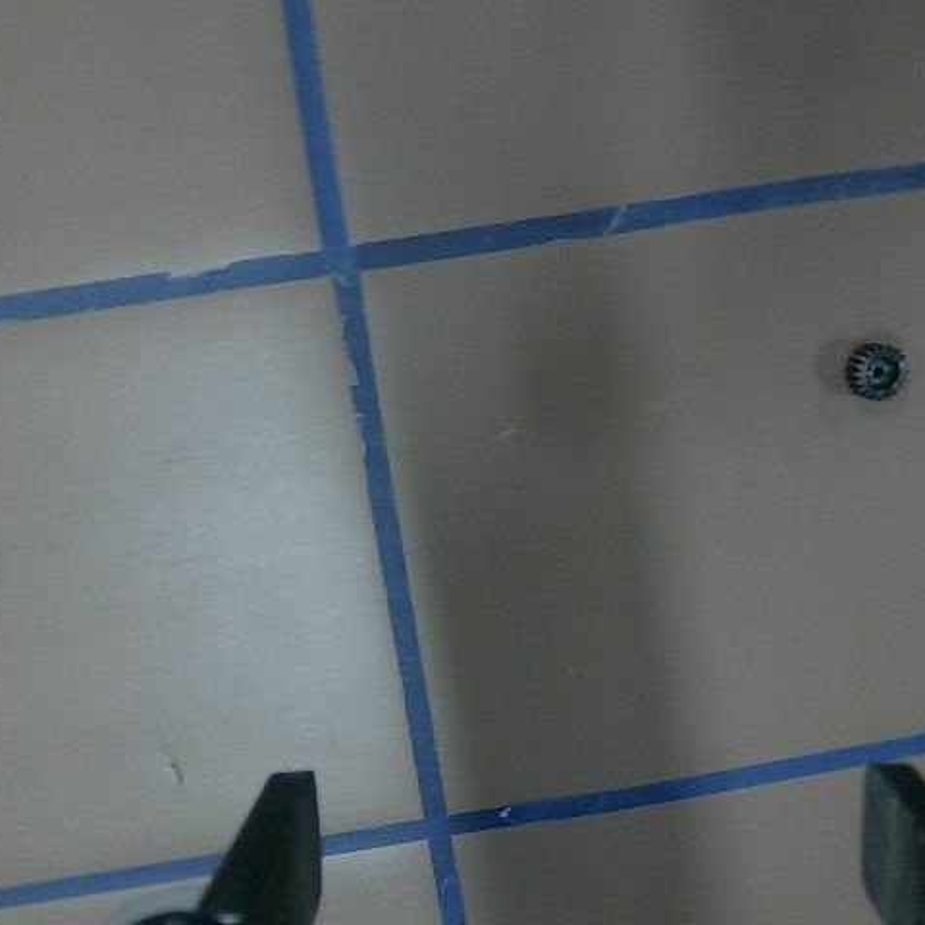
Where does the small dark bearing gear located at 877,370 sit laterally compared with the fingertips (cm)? right by 12.8
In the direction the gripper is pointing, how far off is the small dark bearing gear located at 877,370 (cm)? 20.0
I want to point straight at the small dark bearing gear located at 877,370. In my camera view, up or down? up
